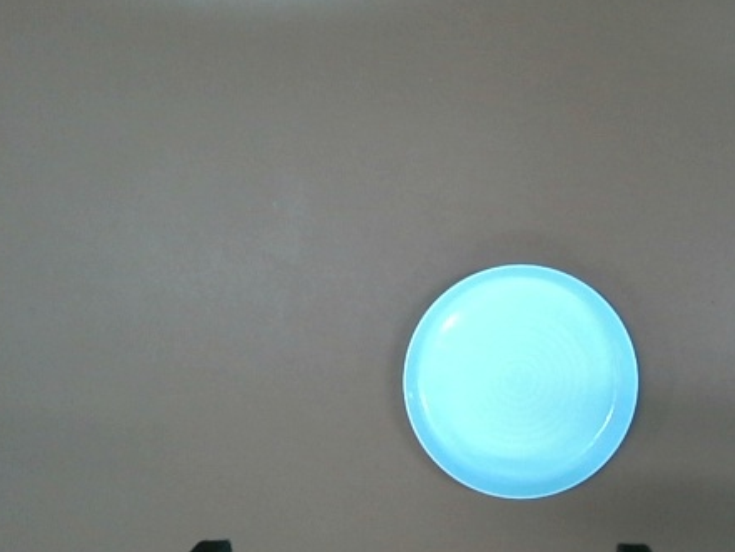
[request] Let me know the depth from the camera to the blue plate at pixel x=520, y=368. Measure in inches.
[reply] 20.7 in
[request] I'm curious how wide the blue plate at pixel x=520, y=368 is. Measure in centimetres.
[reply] 18.4 cm
